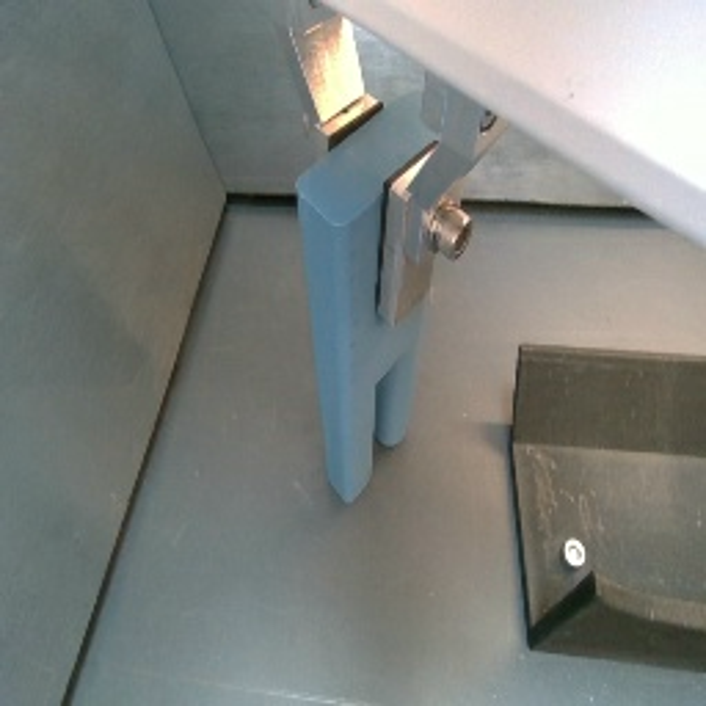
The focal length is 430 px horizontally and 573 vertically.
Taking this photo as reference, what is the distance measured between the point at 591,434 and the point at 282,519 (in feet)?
0.557

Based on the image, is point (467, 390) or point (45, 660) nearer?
point (45, 660)

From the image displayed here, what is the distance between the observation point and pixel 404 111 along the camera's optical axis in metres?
0.143

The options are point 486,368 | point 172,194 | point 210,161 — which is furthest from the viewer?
point 210,161

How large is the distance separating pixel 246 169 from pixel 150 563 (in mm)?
227

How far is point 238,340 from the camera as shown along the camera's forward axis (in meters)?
0.288

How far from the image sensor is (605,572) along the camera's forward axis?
0.204m

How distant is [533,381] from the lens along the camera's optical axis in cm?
22.9

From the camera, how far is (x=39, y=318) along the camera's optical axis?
0.732 ft

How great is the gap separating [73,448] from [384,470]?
0.164 meters

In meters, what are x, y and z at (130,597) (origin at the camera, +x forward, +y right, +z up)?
(0.218, -0.109, -0.092)

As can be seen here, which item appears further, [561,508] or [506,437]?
[506,437]

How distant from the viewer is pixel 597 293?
0.946ft

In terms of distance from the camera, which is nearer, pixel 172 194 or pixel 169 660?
pixel 169 660

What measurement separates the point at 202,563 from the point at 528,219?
283mm

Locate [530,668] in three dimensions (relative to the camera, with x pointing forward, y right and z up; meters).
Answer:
(0.194, 0.085, -0.107)

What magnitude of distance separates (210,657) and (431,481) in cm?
12.9

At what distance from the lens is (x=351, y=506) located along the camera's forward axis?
233 mm

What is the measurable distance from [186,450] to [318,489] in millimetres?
81

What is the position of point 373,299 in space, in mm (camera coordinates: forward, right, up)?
(156, 10, 15)

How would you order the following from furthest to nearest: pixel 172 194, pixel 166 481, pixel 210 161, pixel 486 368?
pixel 210 161 → pixel 172 194 → pixel 486 368 → pixel 166 481

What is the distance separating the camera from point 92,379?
236 millimetres

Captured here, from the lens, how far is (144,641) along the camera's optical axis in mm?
209
